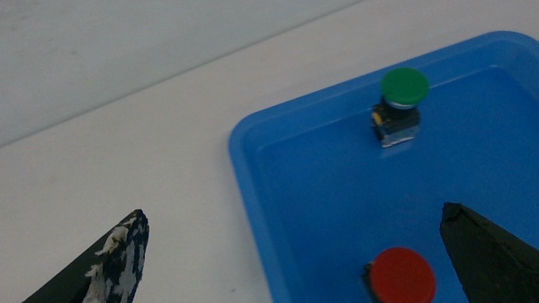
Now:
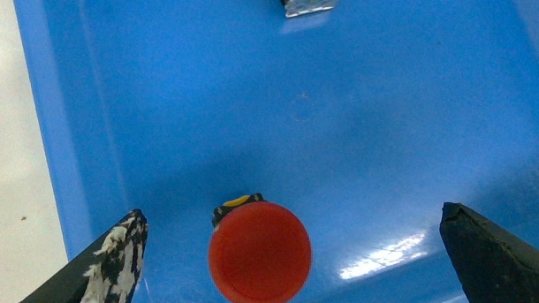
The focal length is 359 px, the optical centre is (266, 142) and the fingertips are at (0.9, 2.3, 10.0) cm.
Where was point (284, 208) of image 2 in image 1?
[412, 251]
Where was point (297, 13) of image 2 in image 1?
[390, 144]
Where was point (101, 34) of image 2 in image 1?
[270, 172]
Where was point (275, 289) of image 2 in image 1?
[416, 296]
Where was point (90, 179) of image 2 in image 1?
[280, 256]
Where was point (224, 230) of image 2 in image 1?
[377, 263]
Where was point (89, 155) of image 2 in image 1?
[277, 241]
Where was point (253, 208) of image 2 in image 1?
[393, 250]
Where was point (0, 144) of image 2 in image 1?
[217, 240]
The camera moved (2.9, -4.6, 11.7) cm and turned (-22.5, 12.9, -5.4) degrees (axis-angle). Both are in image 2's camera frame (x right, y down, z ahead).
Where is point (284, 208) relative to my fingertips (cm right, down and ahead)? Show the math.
In image 1: (412, 251)
Lens distortion: small
Corrected for the turn = (412, 251) rotated by (22.5, -12.9, 5.4) degrees = (316, 113)
Disparity in y = 113 - 208 = -95 px
Pixels from centre = 113 - 142 = -29 px
Depth = (focal length · move down - pixels from centre · move ahead) / disparity = (359 · (-4.6) - (-29) · 11.7) / (-95) = (-1651.4 - (-339.3)) / (-95) = -1312.1 / (-95) = 13.8 cm
Right of the camera = (x - centre x) · depth / focal length = (284 - 266) · 13.8 / 359 = 0.7 cm
Down from the camera = (y - centre y) · depth / focal length = (208 - 142) · 13.8 / 359 = 2.5 cm
From the fingertips = (right, down, depth) - fingertips = (0.7, 2.5, 13.8) - (0.9, 2.3, 10.0) = (-0.2, 0.2, 3.8) cm
Between the fingers? no
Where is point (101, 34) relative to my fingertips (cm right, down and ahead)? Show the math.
In image 1: (270, 172)
Lens distortion: small
Corrected for the turn = (270, 172) rotated by (22.5, -12.9, 5.4) degrees = (189, 22)
Disparity in x = 189 - 101 = 88 px
Pixels from centre = 189 - 266 = -77 px
Depth = (focal length · move right - pixels from centre · move ahead) / disparity = (359 · 2.9 - (-77) · 11.7) / 88 = (1041.1 - (-900.9)) / 88 = 1942 / 88 = 22.1 cm
Right of the camera = (x - centre x) · depth / focal length = (101 - 266) · 22.1 / 359 = -10.2 cm
Down from the camera = (y - centre y) · depth / focal length = (34 - 142) · 22.1 / 359 = -6.6 cm
From the fingertips = (right, down, depth) - fingertips = (-10.2, -6.6, 22.1) - (0.9, 2.3, 10.0) = (-11.1, -8.9, 12.1) cm
Between the fingers? no
